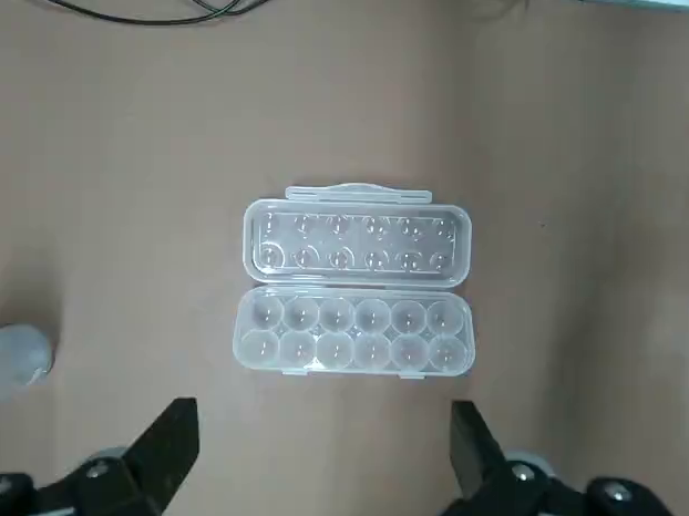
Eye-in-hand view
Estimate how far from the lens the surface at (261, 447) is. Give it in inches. 23.7in
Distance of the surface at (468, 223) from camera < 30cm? nope
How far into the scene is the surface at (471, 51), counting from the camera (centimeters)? 57.6cm
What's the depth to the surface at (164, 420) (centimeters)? 12.0cm
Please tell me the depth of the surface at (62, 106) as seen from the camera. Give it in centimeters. 58.9cm
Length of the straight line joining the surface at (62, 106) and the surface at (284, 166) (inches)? 12.3in
